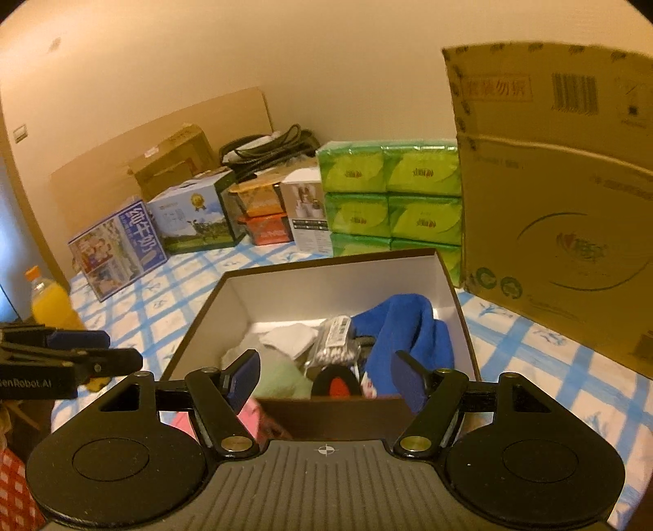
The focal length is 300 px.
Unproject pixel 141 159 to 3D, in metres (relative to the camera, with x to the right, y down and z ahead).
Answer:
(-0.869, -0.579, 1.172)

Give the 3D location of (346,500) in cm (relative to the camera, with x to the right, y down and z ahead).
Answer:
(0.4, 3.7, 4.2)

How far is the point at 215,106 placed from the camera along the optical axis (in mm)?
1383

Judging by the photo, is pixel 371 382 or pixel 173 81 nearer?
pixel 371 382

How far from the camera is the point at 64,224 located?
1.12 m

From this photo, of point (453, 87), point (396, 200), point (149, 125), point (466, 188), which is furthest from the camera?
point (149, 125)

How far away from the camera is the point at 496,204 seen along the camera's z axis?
0.35 metres

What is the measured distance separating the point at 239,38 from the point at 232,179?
1238 millimetres

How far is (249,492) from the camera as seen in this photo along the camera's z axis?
43 mm

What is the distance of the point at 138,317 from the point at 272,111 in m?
1.37

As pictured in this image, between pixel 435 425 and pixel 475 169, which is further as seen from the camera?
pixel 475 169

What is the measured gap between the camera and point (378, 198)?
19.31 inches

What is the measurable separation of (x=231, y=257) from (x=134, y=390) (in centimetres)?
72.4

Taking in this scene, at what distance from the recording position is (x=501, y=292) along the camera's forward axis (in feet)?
1.34

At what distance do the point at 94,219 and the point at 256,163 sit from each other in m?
0.89

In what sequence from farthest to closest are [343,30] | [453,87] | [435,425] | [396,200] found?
[343,30] → [396,200] → [453,87] → [435,425]

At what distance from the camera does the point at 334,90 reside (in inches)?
42.07

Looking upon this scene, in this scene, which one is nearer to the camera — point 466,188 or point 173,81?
point 466,188

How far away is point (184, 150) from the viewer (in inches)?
48.04

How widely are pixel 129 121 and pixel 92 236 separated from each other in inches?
36.38

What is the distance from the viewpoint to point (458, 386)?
0.08 m

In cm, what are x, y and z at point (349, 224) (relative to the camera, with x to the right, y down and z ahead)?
(4.7, -10.4, 54.6)

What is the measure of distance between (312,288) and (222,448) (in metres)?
0.41
